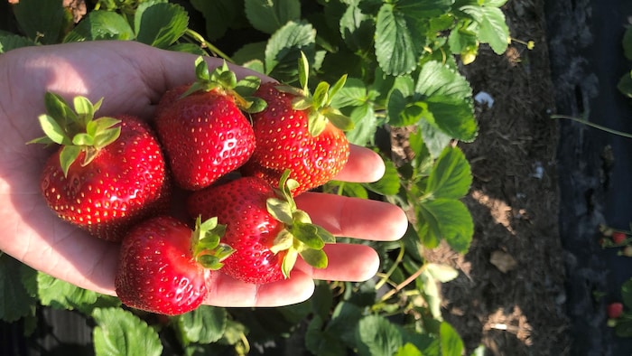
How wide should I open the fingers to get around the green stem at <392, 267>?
0.1 in
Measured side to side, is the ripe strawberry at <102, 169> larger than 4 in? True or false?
False
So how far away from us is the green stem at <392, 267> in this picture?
19.4 in
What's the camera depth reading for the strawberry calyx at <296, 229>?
13.3 in
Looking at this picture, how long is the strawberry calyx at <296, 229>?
1.4 in
